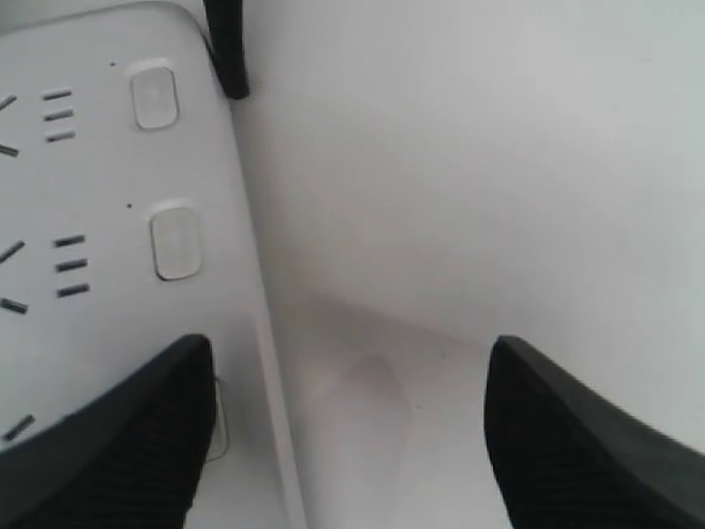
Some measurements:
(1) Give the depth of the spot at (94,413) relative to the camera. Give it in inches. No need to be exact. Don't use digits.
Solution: Three inches.
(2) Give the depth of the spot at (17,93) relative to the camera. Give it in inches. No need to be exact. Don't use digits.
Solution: Six inches.
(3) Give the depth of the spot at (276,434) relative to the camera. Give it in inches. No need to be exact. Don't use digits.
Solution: Five inches.
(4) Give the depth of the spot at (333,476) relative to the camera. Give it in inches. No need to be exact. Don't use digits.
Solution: Six inches.
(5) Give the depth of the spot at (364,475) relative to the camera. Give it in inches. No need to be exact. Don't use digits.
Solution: Six inches.
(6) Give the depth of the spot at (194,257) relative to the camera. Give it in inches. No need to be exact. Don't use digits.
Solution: Six inches.
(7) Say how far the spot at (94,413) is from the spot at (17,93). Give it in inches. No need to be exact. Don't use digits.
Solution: Four inches.
